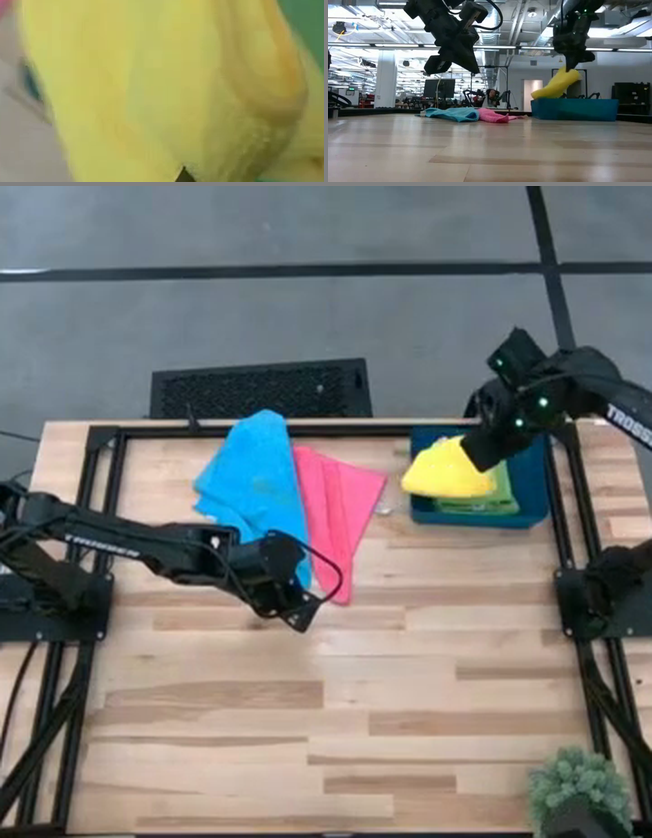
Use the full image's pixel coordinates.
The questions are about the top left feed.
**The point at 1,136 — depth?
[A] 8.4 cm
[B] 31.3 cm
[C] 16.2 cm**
B

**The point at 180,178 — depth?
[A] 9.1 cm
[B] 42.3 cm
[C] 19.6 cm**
A

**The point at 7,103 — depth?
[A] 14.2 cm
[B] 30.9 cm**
B

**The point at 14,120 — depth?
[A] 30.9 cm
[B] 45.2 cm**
A

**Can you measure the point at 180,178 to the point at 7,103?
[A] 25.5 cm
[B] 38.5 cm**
A

